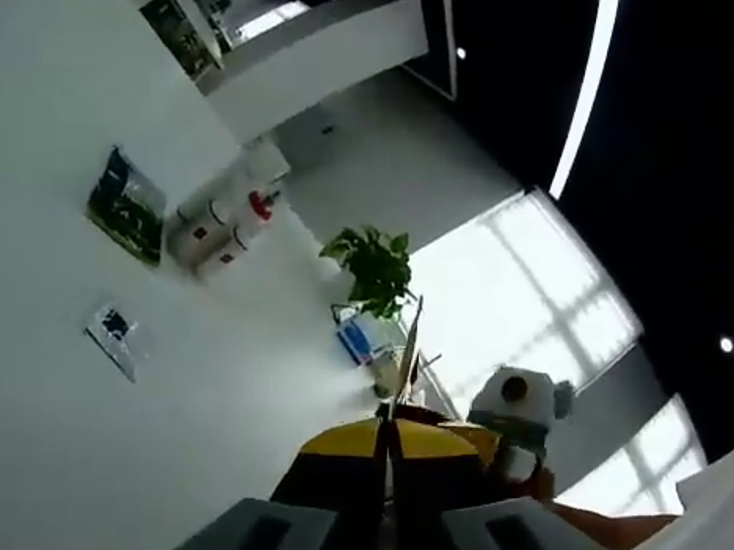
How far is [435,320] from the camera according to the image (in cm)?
256.9

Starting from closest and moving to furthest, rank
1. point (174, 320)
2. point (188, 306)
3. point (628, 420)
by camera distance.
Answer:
1. point (174, 320)
2. point (188, 306)
3. point (628, 420)

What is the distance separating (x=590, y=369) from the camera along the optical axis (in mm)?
2154

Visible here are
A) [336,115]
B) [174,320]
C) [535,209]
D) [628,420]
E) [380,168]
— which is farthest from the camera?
[336,115]

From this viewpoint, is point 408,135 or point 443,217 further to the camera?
point 408,135

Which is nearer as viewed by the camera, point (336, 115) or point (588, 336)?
point (588, 336)

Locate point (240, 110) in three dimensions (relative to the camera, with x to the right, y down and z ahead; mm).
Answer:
(-1103, -1403, 2452)

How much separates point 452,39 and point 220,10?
3404 mm

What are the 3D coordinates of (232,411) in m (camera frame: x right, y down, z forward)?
(-0.146, 0.148, 0.317)

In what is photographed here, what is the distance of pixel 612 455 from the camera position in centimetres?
184.9

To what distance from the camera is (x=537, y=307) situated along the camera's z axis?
2424 millimetres

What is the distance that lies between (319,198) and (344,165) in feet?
1.401

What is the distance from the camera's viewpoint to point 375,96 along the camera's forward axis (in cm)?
342.9

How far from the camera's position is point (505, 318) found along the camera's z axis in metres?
2.455

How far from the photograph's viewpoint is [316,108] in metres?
3.496

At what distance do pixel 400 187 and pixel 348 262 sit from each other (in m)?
1.925

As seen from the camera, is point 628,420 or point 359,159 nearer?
point 628,420

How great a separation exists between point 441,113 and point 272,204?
11.034ft

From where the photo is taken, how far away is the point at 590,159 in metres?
2.114

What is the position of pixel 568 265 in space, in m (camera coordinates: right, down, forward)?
(1.724, -0.074, 2.469)

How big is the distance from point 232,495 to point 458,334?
242.8 centimetres

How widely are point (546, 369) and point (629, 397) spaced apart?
2.850 ft

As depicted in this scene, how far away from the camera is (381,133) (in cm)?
322.0
